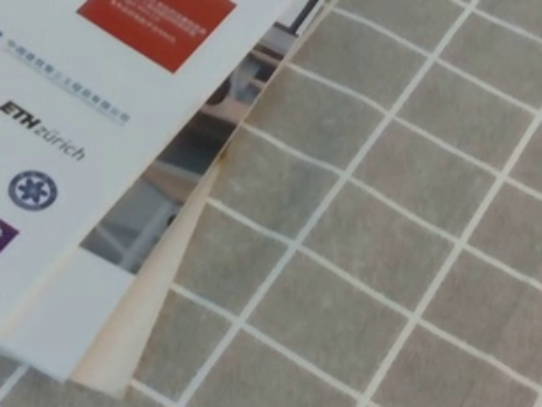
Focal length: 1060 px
distance camera the spot at pixel column 514, row 303
A. 38.5 cm
B. 20.6 cm
C. 72.3 cm
A
Does the like brochure at column 176, row 208 fall at a range of less than 30 cm from the camera?
A. No
B. Yes
A
what depth is the spot at pixel column 64, row 148 at
A. 37.4 cm
B. 17.0 cm
C. 82.1 cm
A
Say how far the like brochure at column 176, row 208 is from the spot at pixel column 69, row 159.
A. 4.2 cm
B. 2.7 cm
C. 6.4 cm
D. 1.8 cm
A
Looking at this photo, what's the depth of the spot at pixel column 512, row 41?
A. 27.4 cm
B. 46.1 cm
B
